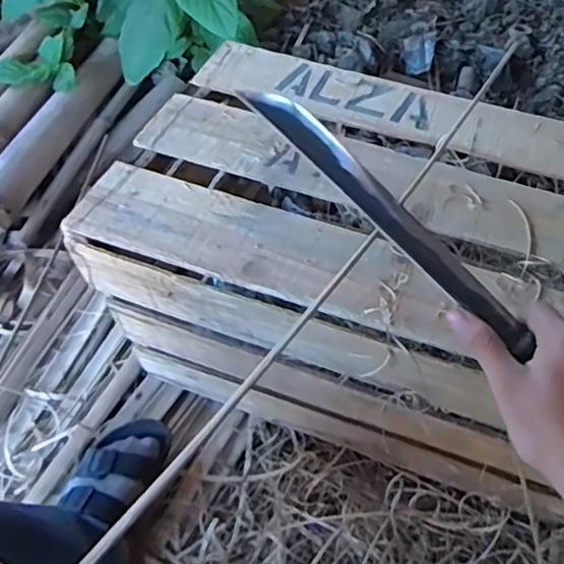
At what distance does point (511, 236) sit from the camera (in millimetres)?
574

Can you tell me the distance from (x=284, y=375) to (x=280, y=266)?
0.561 ft

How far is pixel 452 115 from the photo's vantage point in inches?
26.66

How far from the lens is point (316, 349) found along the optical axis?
2.048 feet

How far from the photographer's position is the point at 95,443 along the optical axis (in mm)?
895

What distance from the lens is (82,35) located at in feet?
4.182

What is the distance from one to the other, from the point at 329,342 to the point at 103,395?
43.5 cm

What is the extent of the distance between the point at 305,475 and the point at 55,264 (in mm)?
510

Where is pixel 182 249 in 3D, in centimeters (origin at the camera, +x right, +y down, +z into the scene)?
(-9.2, -4.1, 62.1)

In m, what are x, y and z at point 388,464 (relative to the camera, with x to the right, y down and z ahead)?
(0.148, 0.222, 0.815)

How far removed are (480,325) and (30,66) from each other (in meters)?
1.074

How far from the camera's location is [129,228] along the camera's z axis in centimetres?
64.4

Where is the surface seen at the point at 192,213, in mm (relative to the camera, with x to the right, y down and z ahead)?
(-87, -79, 639)

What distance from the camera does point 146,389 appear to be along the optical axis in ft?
3.123

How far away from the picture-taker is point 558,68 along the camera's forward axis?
1.235 metres

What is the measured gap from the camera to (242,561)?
0.809m

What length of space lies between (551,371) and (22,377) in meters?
0.791

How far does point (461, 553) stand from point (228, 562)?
0.908 ft
